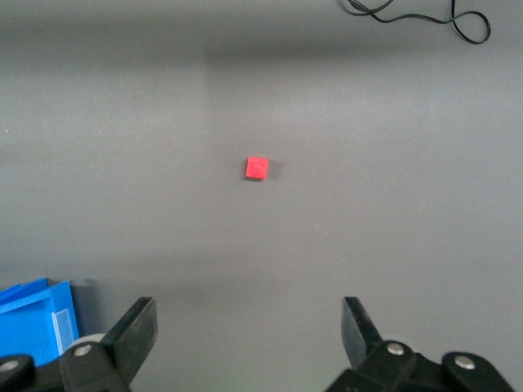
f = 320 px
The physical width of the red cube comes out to 1.5 in.
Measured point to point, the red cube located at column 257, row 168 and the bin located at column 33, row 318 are 21.1 in apart.
